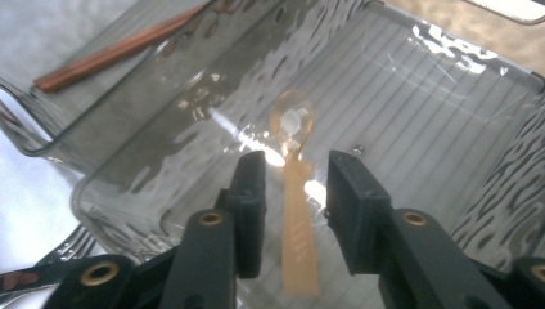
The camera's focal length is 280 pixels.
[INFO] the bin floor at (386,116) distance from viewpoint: 20.2 centimetres.
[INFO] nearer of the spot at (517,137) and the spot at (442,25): The spot at (517,137).
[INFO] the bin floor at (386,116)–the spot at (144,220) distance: 17.7 centimetres.
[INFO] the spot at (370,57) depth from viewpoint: 22.2 centimetres.
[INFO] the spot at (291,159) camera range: 19.1 centimetres.
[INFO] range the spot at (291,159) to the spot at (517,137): 15.2 centimetres.
